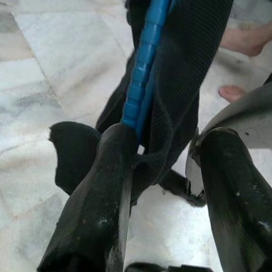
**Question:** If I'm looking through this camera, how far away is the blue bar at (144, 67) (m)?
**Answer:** Maybe 0.100 m.

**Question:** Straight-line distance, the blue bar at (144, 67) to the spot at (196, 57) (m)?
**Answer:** They're about 0.023 m apart.

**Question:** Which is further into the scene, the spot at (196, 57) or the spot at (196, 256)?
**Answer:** The farther one is the spot at (196, 256).

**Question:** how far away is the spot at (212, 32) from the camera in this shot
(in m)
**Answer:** Maybe 0.084 m.

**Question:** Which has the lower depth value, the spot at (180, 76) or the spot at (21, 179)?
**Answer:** Pretty sure it's the spot at (180, 76).

